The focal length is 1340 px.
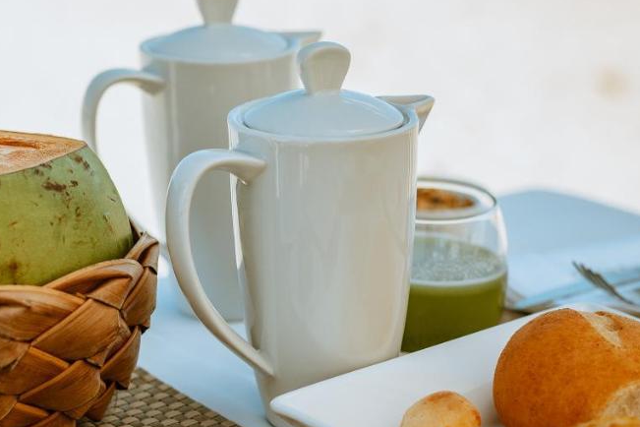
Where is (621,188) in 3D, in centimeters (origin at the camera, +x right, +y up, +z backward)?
(77, 6, -349)

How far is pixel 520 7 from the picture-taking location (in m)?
4.99

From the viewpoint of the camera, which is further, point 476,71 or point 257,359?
point 476,71

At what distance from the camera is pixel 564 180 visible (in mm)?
3518

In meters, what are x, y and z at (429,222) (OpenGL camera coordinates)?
(0.09, -0.01, -1.06)

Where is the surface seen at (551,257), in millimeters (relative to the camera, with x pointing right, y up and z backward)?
(212, -41, -1248)

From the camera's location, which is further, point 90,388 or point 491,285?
point 491,285

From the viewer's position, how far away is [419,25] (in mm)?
4656

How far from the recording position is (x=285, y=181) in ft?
2.89

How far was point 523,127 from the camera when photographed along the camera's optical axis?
12.7 feet

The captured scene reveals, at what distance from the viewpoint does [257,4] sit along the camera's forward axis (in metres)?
4.68

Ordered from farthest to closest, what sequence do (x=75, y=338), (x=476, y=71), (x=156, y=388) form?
(x=476, y=71)
(x=156, y=388)
(x=75, y=338)

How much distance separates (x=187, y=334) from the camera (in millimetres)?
1117

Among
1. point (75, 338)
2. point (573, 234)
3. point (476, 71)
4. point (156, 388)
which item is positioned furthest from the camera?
point (476, 71)

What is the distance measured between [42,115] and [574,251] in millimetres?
2454

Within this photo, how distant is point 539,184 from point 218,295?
2360mm

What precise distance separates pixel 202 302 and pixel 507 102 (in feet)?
10.7

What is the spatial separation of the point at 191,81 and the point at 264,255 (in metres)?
0.24

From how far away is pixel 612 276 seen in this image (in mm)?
1199

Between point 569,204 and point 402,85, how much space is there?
2508 millimetres

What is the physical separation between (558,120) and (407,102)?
305 centimetres

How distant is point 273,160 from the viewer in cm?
88
